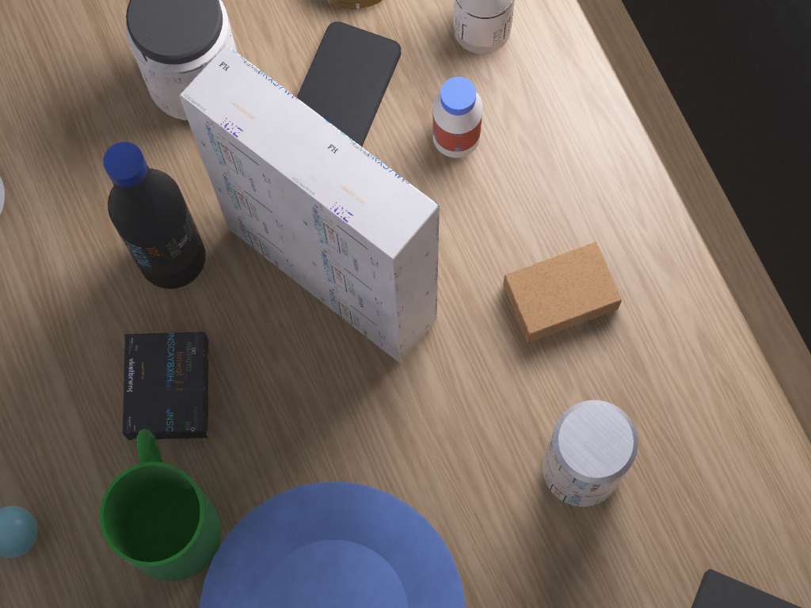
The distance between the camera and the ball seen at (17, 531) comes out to 128cm.
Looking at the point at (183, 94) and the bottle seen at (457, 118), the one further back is the bottle seen at (457, 118).
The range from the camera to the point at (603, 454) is 121cm.
